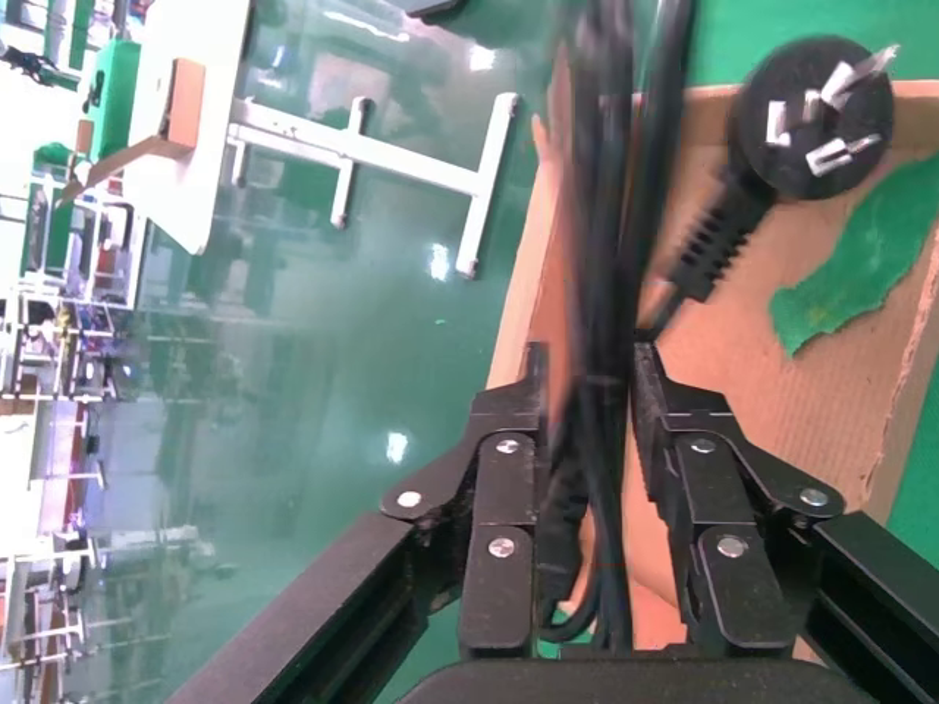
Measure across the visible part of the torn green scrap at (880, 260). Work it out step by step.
Real size ≈ 3.0 cm
Edge pixels: (846, 228), (900, 279)
Size in pixels = √((900 - 846)² + (279 - 228)²) = 74 px
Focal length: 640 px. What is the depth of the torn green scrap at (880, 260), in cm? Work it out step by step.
Depth = focal length × real size / size in pixels = 640 × 3.0 / 74 = 25.9 cm
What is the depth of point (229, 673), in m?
0.075
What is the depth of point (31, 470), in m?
3.182
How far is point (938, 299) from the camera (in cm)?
22.3
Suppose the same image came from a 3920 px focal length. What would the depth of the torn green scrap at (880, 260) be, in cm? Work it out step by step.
Depth = focal length × real size / size in pixels = 3920 × 3.0 / 74 = 158.9 cm
